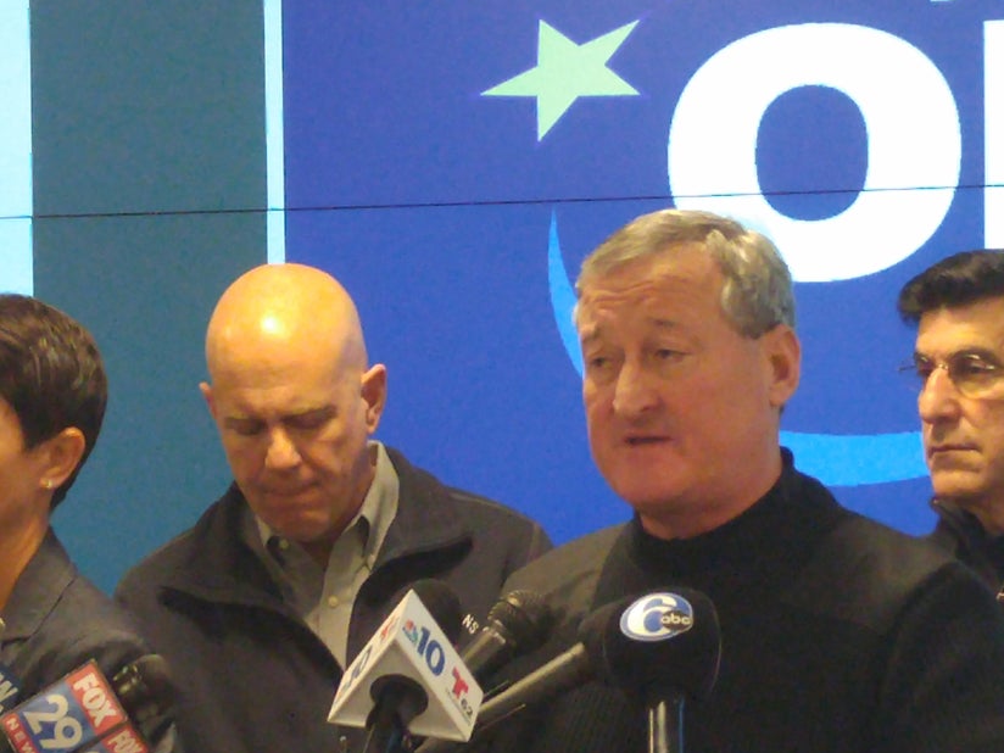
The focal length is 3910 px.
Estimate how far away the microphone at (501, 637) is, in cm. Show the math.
Edge pixels: (463, 660), (547, 602)
Physical size parallel to the image plane ≈ 7.1 cm
Size in pixels = sqrt((547 - 463)^2 + (660 - 602)^2) = 102 px
Distance from the camera = focal length * physical size / size in pixels = 3910 * 7.1 / 102 = 272.2 cm
